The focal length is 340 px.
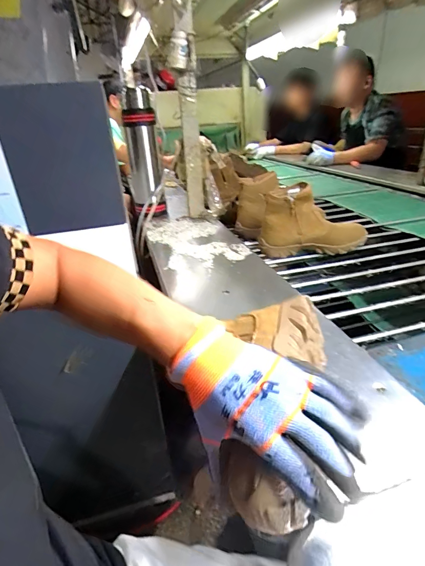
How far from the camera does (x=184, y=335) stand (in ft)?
0.987

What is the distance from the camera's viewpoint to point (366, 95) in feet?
7.074

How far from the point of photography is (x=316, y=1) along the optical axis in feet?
5.354

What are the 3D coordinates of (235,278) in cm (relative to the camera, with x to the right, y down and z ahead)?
(5.2, -1.0, 76.1)

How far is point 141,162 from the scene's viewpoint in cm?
128.2

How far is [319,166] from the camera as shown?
2088 mm

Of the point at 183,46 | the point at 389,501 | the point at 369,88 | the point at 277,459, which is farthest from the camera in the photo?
the point at 369,88

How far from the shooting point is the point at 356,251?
92.2 cm

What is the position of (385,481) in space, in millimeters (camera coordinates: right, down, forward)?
(164, 188, 325)

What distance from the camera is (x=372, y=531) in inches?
11.96

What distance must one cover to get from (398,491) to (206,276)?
21.90 inches

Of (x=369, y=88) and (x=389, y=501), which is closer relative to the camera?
(x=389, y=501)

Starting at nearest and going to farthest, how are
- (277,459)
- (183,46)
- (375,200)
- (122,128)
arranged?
(277,459), (183,46), (122,128), (375,200)

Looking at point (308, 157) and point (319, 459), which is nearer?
point (319, 459)

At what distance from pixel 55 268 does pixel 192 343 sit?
175 mm

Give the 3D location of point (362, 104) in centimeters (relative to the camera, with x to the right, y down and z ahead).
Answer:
(99.0, -117.5, 226.6)

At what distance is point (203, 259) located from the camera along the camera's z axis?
0.856 metres

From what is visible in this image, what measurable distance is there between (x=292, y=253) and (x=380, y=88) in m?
1.852

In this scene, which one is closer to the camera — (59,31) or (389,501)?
(389,501)

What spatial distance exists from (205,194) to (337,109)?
176.8 centimetres

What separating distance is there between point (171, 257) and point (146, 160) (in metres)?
0.553

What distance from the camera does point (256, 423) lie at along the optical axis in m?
0.246

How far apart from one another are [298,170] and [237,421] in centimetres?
229.2
